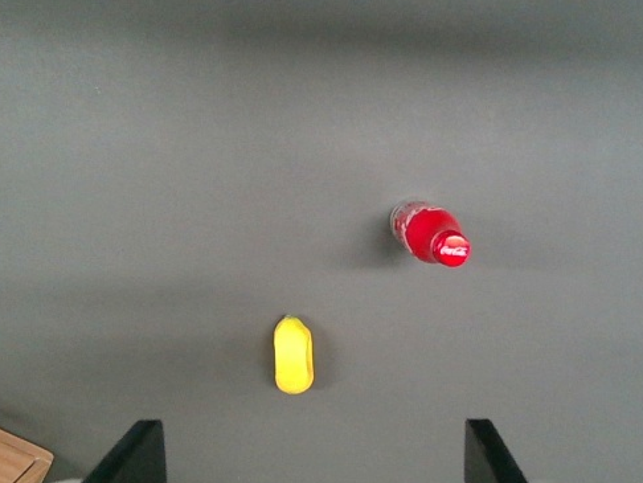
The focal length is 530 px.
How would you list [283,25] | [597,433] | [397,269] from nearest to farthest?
[283,25] → [397,269] → [597,433]

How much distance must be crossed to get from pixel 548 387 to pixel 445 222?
30.7 cm

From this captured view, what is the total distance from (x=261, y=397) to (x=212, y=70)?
1.232ft

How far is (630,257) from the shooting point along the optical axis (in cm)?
60.4

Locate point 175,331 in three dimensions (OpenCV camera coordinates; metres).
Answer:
(-0.168, 0.104, 0.612)

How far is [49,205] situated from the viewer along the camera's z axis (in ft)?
1.920

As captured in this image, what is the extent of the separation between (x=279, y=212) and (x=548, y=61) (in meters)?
0.336

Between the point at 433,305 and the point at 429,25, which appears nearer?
the point at 429,25

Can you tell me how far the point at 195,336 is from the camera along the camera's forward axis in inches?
24.13

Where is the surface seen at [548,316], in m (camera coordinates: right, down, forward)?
(0.270, 0.090, 0.614)

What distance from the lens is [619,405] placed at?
0.640 m

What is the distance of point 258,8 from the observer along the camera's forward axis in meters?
0.552

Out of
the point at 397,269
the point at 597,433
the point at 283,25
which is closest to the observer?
the point at 283,25

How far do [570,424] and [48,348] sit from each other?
634mm

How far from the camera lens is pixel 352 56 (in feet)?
1.848

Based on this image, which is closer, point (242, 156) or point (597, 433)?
point (242, 156)

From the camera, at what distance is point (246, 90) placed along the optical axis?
56.8cm

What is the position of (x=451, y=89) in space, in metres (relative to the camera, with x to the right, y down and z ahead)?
(0.142, -0.166, 0.571)

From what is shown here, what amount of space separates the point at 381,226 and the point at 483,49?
22.0cm

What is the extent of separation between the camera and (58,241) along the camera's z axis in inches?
23.32

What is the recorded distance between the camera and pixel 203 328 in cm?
61.1

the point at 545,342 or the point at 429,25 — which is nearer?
the point at 429,25

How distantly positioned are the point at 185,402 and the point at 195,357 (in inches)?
2.31
